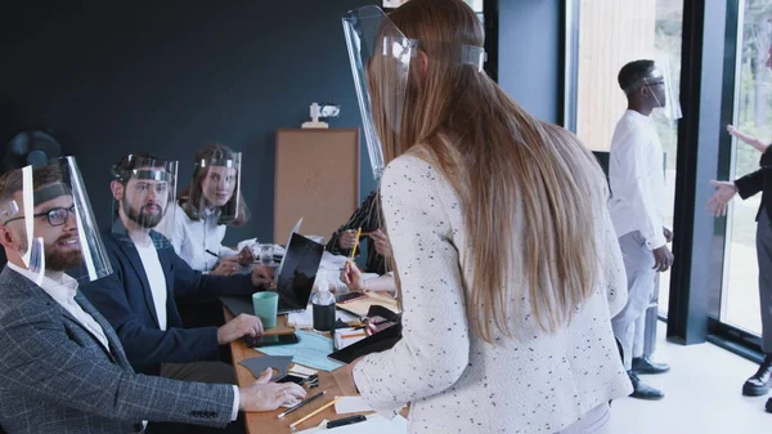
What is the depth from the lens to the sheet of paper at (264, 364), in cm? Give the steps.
Edge pixels: (238, 364), (290, 366)
Real span parallel to the image plane ~ 13.7 cm
Apparent span = sqrt((290 - 238)**2 + (366 - 364)**2) = 52 px
Focal length ~ 670 px
Depth = focal length * real span / apparent span = 670 * 13.7 / 52 = 176.5 cm
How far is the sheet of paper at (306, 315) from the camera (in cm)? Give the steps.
Edge pixels: (290, 324), (352, 314)
Real span parallel to the image plane ~ 20.8 cm
Apparent span = sqrt((352 - 290)**2 + (324 - 314)**2) = 63 px
Depth = focal length * real span / apparent span = 670 * 20.8 / 63 = 221.2 cm
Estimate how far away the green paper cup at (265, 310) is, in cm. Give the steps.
Edge pixels: (265, 291), (265, 329)
Real span parallel to the image plane ~ 12.3 cm
Apparent span = 329 - 291 = 38 px
Depth = focal length * real span / apparent span = 670 * 12.3 / 38 = 216.9 cm
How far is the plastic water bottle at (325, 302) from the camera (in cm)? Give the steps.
Edge pixels: (322, 279), (324, 331)
Real span parallel to the image plane ~ 16.3 cm
Apparent span = sqrt((324 - 322)**2 + (331 - 279)**2) = 52 px
Depth = focal length * real span / apparent span = 670 * 16.3 / 52 = 210.0 cm
